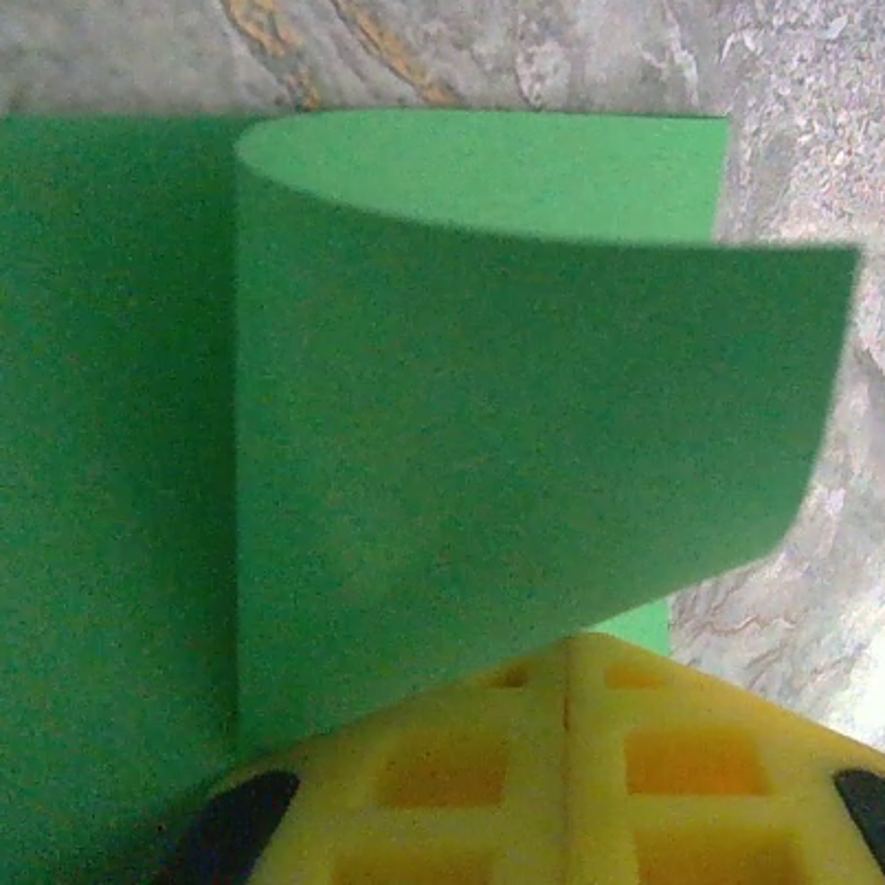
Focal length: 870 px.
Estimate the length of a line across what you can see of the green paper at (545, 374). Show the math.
True size ≈ 4.4 cm
Opposite edges: (545, 115), (545, 642)
Size in pixels = 642 - 115 = 527 px
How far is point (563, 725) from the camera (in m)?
0.070
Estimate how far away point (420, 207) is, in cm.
6.4
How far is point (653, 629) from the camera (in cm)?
11.3
